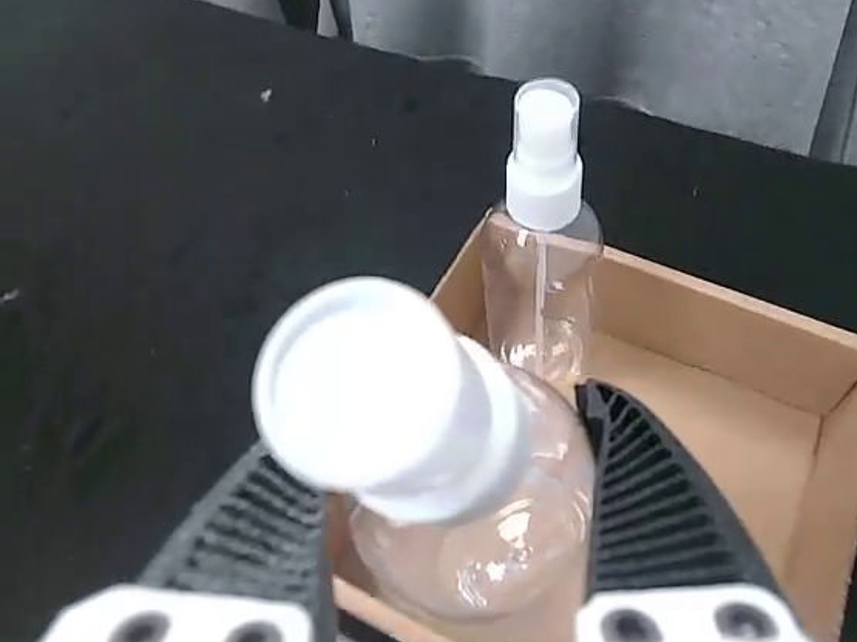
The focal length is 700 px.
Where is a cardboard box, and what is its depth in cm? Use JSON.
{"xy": [769, 392], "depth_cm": 28.5}
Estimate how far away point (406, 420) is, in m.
0.073
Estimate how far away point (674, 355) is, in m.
0.296
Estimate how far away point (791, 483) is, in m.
0.269
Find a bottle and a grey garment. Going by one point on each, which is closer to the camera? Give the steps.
Bottle: at (541, 235), depth ≈ 22.1 cm
Grey garment: at (763, 33), depth ≈ 48.0 cm
Compare the depths: 22.1 < 48.0
Closer to the camera: bottle
